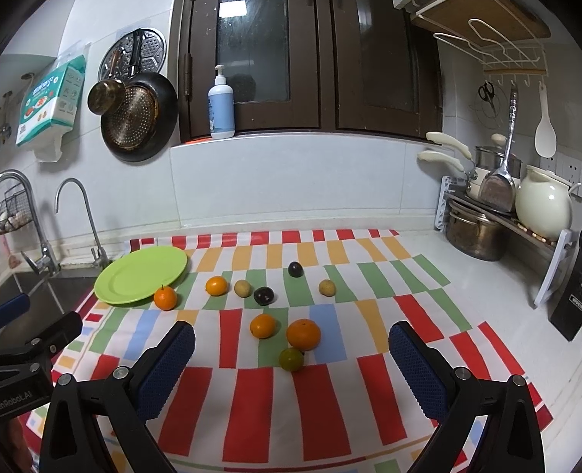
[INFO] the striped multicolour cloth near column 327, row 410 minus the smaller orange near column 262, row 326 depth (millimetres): -90
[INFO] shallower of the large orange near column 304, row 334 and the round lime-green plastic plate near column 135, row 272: large orange
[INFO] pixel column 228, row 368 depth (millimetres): 238
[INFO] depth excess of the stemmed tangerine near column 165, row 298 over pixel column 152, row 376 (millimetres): 260
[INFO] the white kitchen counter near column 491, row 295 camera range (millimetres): 326
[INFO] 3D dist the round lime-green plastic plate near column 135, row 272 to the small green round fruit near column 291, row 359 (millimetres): 392
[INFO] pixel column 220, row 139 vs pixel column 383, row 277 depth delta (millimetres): 83
